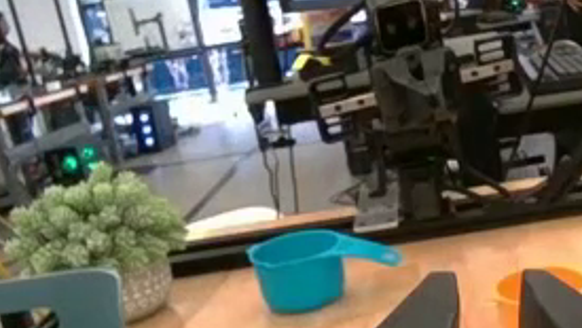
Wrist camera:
<question>Which one is more distant from the lens: point x=428, y=314 or point x=382, y=168?
A) point x=428, y=314 B) point x=382, y=168</question>
<answer>B)</answer>
<question>Point x=1, y=324 vs point x=81, y=41, which is nearer the lens?
A) point x=1, y=324 B) point x=81, y=41</question>
<answer>A)</answer>
<question>Which is further off, point x=303, y=1 or point x=212, y=45?
A) point x=303, y=1 B) point x=212, y=45</question>
<answer>B)</answer>
<question>What's the depth of point x=1, y=1 in this frame?
A) 340.1 inches B) 198.8 inches</question>
<answer>B)</answer>
<question>Distance from point x=303, y=1 to point x=212, y=45?
A) 156.5 inches B) 101.2 inches C) 65.4 inches</question>
<answer>A)</answer>
